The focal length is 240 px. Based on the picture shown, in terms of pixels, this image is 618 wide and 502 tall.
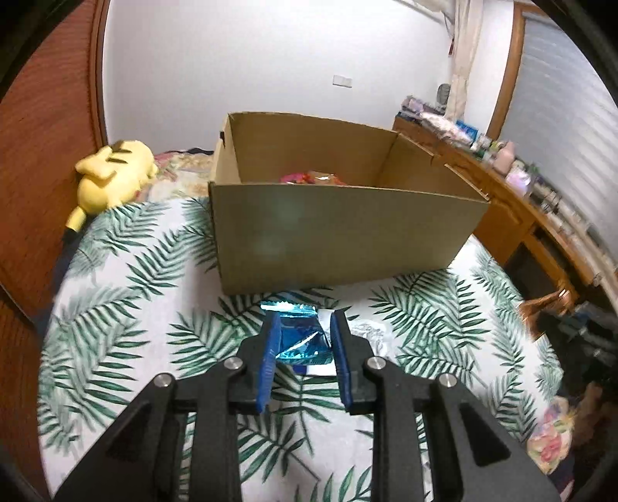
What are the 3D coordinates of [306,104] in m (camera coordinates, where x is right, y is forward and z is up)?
(-0.007, 1.636, 1.234)

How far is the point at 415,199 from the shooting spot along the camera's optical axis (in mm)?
184

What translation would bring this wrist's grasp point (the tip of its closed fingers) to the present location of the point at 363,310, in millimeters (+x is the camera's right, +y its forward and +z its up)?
(59, 108, -22)

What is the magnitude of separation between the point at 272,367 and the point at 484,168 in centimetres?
164.7

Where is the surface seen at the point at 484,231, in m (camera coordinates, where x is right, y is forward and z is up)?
(1.102, 1.161, 0.153)

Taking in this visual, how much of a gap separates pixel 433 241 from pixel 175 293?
28.5 centimetres

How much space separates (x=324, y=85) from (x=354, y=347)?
6.655 feet

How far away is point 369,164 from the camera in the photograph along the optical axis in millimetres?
412

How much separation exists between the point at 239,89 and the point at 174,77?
0.54 m

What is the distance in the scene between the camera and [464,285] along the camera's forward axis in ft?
0.96

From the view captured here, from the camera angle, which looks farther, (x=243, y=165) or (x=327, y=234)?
(x=243, y=165)

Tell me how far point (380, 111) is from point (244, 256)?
2.20 meters

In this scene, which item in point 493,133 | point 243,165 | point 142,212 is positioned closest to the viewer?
point 142,212

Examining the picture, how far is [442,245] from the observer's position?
25.6 centimetres

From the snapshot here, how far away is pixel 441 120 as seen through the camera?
1.42 meters

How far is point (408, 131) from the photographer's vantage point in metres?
1.73

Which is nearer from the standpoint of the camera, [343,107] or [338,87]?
[338,87]

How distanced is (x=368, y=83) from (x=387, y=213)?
2048 millimetres

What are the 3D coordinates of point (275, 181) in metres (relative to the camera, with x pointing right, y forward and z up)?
(-0.055, 0.391, 0.129)

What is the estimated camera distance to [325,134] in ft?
1.16

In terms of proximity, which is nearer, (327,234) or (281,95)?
(327,234)

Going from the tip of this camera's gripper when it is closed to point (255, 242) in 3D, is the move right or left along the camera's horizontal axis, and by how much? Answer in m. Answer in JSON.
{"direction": "left", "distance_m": 0.039}

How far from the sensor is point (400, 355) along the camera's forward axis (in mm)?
205

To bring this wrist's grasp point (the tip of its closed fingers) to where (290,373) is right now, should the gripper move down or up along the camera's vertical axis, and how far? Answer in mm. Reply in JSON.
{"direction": "down", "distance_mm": 62}

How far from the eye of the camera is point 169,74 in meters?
1.13

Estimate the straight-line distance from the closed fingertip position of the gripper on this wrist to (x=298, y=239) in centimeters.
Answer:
7.5

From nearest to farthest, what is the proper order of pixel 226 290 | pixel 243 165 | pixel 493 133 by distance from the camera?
pixel 226 290 < pixel 243 165 < pixel 493 133
